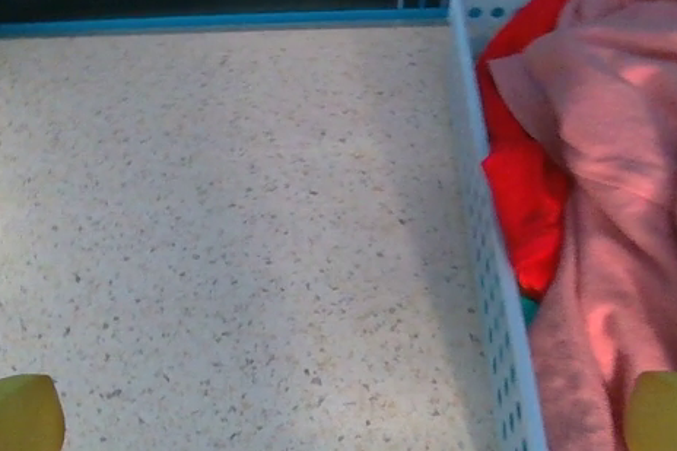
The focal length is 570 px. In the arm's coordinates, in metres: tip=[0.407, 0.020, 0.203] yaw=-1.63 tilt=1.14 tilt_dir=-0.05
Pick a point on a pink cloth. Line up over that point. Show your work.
Pink cloth: pixel (658, 91)
Where the gripper would land: below the image
Gap right in the image ≈ 0.121 m
Gap up in the image ≈ 0.135 m
Image right, in the arm's axes = (cos(yaw), sin(yaw)) = (cos(-1.63), sin(-1.63)) = (-0.059, -0.998)
Image up, in the arm's axes = (-sin(yaw), cos(yaw)) = (0.998, -0.059)
Move = gap right × image right + gap up × image up = 0.121 × (-0.059, -0.998) + 0.135 × (0.998, -0.059) = (0.128, -0.129) m
Target = tip + move = (0.407, 0.020) + (0.128, -0.129) = (0.535, -0.109) m
Distance to move = √(0.128² + (-0.129)²) = 0.182 m
Lined up before moving (within 0.02 m)? 0.182 ≥ 0.02, so no
